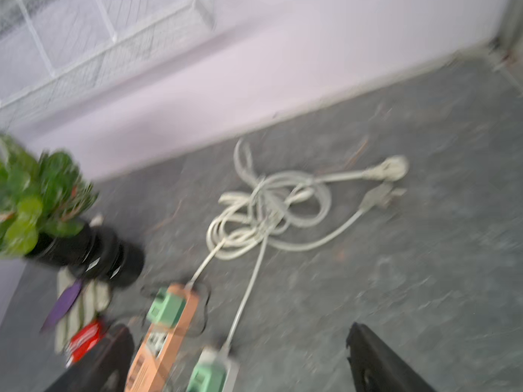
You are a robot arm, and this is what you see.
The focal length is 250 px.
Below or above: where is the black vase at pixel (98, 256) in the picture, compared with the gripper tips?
above
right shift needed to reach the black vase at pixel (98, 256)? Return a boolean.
false
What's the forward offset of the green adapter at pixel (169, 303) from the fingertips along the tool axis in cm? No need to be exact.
21 centimeters
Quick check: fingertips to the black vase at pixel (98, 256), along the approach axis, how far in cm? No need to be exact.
29 centimeters
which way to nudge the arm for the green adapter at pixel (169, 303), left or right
left
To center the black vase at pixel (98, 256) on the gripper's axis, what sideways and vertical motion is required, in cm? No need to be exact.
25 centimeters left, 20 centimeters down
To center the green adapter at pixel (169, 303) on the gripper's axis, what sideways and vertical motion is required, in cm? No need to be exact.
10 centimeters left, 21 centimeters down
